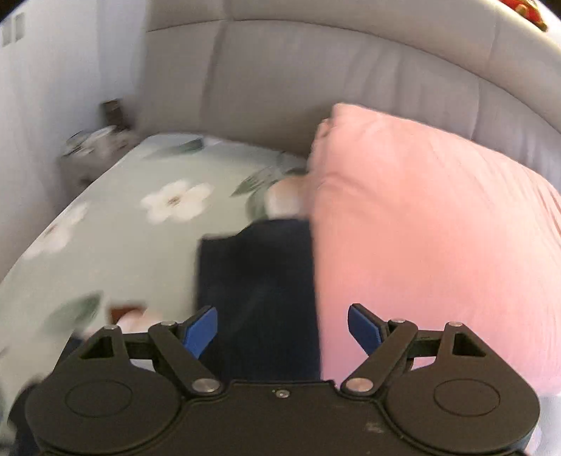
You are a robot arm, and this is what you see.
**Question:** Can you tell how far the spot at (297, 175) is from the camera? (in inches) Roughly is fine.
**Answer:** 23 in

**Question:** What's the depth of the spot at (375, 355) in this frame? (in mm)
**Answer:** 65 mm

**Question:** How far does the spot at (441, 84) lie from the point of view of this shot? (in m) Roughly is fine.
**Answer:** 0.42 m

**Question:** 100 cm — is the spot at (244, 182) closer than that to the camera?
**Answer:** yes

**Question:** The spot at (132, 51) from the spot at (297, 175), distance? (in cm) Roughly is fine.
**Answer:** 91 cm

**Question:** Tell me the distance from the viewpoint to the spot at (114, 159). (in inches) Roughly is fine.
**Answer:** 30 in

